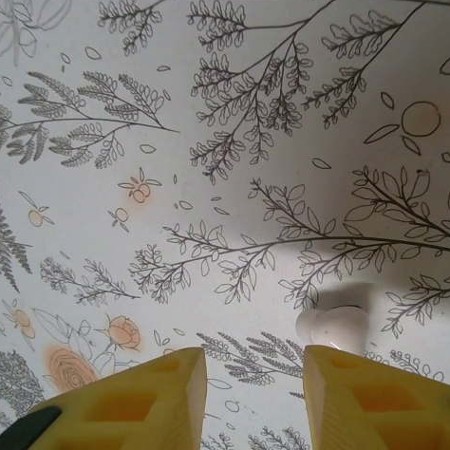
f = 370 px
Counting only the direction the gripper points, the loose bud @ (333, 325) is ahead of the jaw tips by 17 millimeters.
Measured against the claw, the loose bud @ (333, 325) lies right.
